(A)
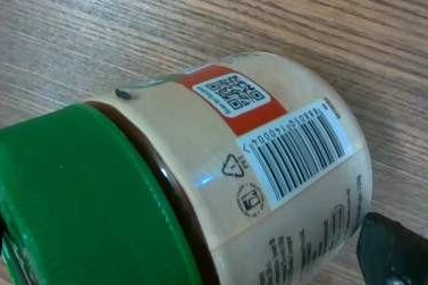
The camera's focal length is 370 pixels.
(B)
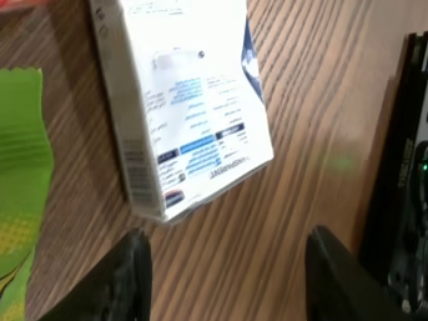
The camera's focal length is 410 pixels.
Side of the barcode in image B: left.
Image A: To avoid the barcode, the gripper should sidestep left.
